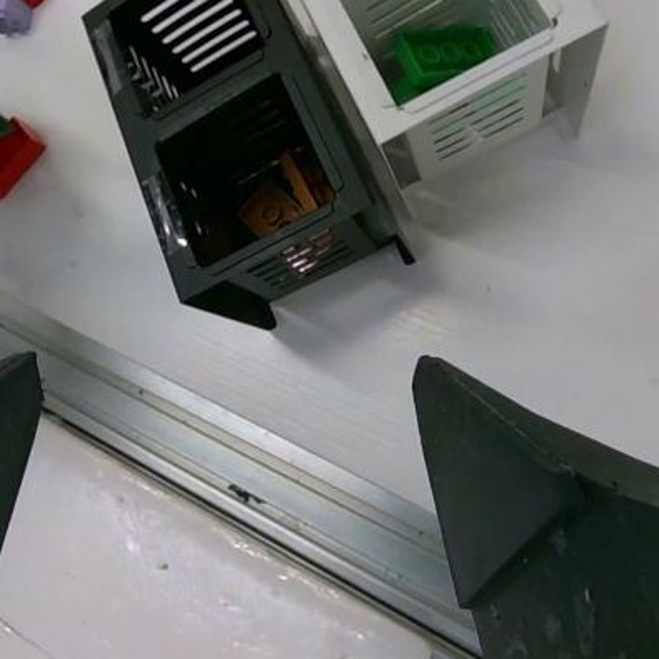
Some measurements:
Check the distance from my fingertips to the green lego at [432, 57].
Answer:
About 0.284 m
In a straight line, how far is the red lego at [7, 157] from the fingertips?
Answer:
About 0.439 m
